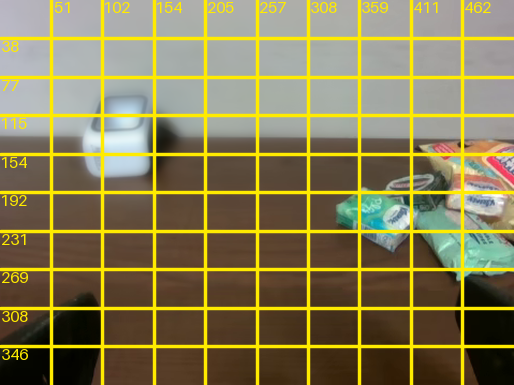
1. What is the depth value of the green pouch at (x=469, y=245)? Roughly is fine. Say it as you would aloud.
Twelve inches.
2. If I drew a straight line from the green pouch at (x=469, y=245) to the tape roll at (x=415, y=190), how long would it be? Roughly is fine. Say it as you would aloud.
Four inches.
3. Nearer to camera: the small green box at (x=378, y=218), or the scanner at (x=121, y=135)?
The small green box.
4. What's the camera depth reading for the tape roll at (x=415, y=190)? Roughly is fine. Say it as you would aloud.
Fifteen inches.
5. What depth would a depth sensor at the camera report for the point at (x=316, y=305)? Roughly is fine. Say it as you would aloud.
Twelve inches.
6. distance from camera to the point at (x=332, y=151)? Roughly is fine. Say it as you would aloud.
Twenty-two inches.
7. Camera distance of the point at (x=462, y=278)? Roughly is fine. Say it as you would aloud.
Twelve inches.
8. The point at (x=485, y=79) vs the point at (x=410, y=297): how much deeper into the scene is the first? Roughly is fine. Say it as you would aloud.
Nine inches.
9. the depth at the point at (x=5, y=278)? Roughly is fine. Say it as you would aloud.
Thirteen inches.
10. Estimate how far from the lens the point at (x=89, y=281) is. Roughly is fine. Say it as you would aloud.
Thirteen inches.
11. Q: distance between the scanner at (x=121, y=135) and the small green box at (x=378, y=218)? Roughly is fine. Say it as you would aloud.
Thirteen inches.
